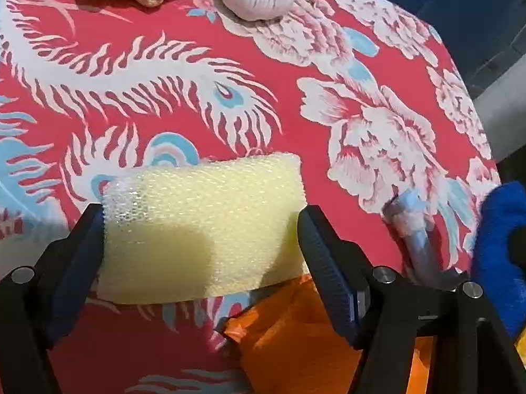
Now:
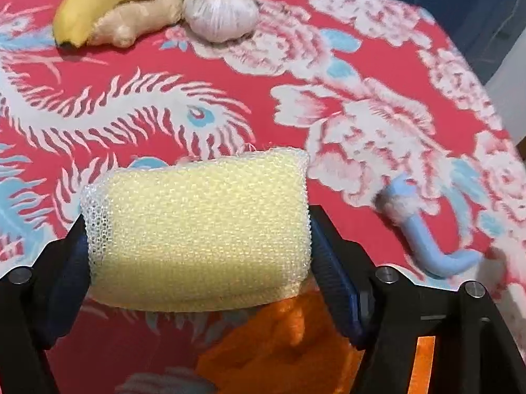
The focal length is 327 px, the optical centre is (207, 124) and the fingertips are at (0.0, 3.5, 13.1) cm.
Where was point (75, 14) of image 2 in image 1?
out of view
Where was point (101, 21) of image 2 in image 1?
out of view
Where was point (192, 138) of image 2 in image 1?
[220, 118]
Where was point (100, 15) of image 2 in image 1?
out of view
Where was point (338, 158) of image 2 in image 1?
[356, 162]
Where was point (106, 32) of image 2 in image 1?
out of view
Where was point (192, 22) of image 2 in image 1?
out of view
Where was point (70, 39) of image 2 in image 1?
out of view
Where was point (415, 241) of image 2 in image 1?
[417, 255]
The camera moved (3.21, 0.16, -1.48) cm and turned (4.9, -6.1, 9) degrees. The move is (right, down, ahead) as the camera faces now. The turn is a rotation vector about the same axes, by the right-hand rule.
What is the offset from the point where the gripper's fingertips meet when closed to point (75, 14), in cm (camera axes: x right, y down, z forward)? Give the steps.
Same point in image 1: out of view, so can't triangulate
Depth ≈ 19.7 cm
Right of the camera ≈ -8.9 cm
Down from the camera ≈ -7.4 cm
From the fingertips = (right, down, depth) − fingertips = (-8.9, -7.4, 19.7) − (0.0, 3.5, 13.1) = (-8.9, -10.9, 6.6) cm
Between the fingers? no
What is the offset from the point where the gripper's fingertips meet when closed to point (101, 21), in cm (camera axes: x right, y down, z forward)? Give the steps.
Same point in image 1: out of view, so can't triangulate
Depth ≈ 19.9 cm
Right of the camera ≈ -7.0 cm
Down from the camera ≈ -6.8 cm
From the fingertips = (right, down, depth) − fingertips = (-7.0, -6.8, 19.9) − (0.0, 3.5, 13.1) = (-7.0, -10.3, 6.8) cm
Between the fingers? no
